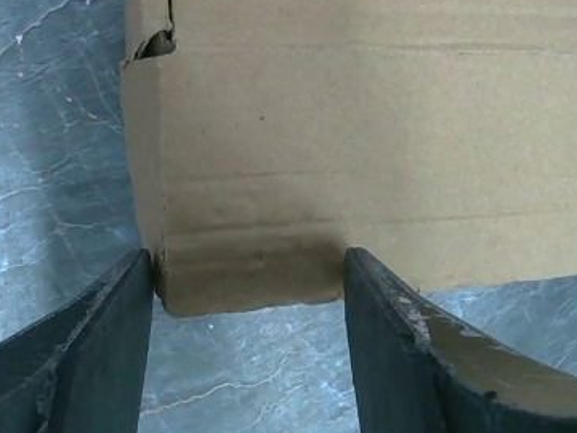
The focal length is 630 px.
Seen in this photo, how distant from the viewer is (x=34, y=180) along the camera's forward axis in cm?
17.6

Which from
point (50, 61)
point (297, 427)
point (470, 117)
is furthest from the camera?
point (297, 427)

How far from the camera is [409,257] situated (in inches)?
6.15

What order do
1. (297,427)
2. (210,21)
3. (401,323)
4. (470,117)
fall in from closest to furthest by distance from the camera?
1. (401,323)
2. (210,21)
3. (470,117)
4. (297,427)

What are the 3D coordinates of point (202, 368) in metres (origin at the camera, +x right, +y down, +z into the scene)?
(-0.027, 0.047, 0.196)

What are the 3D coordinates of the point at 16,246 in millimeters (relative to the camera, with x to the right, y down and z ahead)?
(-78, 9, 176)

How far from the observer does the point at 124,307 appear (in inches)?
4.59

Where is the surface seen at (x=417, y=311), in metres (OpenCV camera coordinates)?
(0.021, 0.016, 0.105)

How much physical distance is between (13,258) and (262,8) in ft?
0.33

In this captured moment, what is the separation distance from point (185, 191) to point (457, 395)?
0.08 m

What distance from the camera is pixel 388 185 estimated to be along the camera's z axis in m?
0.15

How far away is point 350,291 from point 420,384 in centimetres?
5.7

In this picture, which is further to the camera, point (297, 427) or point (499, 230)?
point (297, 427)

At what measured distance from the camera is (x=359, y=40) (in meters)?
0.14

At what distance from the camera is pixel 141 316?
0.437ft

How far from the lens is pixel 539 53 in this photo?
15.7 cm

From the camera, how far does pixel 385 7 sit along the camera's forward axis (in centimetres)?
14.4

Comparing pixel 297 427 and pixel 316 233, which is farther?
pixel 297 427

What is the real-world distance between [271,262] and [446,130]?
0.05m

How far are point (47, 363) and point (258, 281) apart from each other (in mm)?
69

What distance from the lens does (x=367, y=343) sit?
12.0 cm

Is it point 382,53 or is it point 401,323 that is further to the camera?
point 382,53

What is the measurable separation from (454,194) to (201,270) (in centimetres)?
6.4
